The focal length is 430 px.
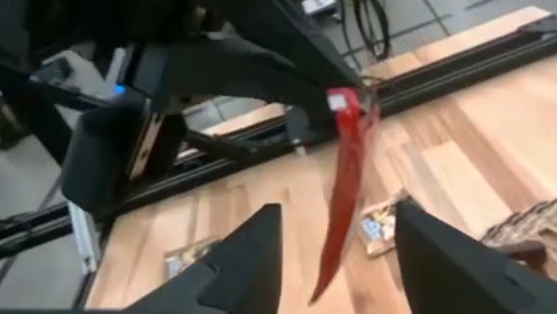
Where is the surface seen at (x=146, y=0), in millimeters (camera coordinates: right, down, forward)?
(-45, -53, 147)

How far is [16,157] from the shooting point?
3.61 meters

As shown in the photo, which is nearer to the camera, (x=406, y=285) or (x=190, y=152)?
(x=406, y=285)

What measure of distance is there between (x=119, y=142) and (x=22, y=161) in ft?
12.53

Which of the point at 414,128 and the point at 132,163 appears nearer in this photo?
the point at 132,163

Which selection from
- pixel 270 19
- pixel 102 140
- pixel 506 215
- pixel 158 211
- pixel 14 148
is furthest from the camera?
pixel 14 148

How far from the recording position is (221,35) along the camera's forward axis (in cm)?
16.4

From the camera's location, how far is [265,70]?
0.520ft

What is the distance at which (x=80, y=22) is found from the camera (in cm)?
14.7

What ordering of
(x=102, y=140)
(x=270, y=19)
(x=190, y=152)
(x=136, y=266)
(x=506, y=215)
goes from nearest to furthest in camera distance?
1. (x=270, y=19)
2. (x=102, y=140)
3. (x=506, y=215)
4. (x=136, y=266)
5. (x=190, y=152)

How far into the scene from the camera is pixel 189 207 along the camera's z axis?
0.63 meters

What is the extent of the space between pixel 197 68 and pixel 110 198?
0.07m

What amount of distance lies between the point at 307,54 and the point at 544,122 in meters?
0.45

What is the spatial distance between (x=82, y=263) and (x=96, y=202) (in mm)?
484

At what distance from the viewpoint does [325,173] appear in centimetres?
57.4

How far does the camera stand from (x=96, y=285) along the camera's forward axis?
565 mm

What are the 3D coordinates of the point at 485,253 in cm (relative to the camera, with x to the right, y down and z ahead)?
(3.7, 1.7, 7.7)

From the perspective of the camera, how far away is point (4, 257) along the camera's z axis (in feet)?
2.33

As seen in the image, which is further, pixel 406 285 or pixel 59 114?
pixel 59 114

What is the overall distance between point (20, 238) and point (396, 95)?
62.5 centimetres

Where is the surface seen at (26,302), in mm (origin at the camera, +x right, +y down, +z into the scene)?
(-1159, 668, 2054)

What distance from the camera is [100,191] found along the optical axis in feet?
0.60
